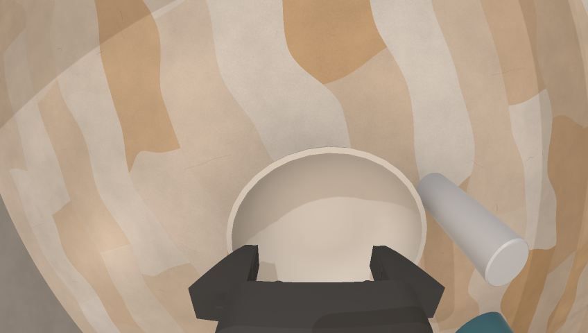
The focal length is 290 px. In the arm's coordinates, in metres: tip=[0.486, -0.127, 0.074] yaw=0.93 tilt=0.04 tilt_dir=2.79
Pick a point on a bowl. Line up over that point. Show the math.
Bowl: pixel (326, 216)
Spot straight below the gripper: (314, 233)
Error right in the image ≈ 0.007 m
Error up in the image ≈ 0.013 m
Image right, in the arm's axes = (cos(yaw), sin(yaw)) = (cos(0.93), sin(0.93)) = (0.598, 0.802)
Image up, in the arm's axes = (-sin(yaw), cos(yaw)) = (-0.802, 0.598)
Move = error right × image right + error up × image up = 0.007 × (0.598, 0.802) + 0.013 × (-0.802, 0.598) = (-0.006, 0.013) m
Goal = tip + move = (0.486, -0.127) + (-0.006, 0.013) = (0.480, -0.114) m
Length of the move = √((-0.006)² + 0.013²) = 0.014 m
Lined up already (within 0.02 m)? 0.014 < 0.02, so yes
